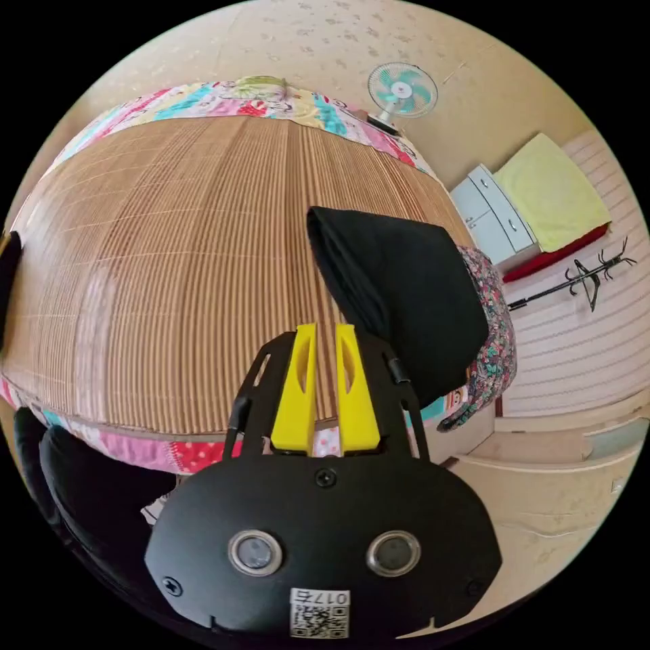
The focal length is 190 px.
**Question:** Is the spot at pixel (326, 349) more than 400 mm from where the picture was taken? (yes/no)
**Answer:** no

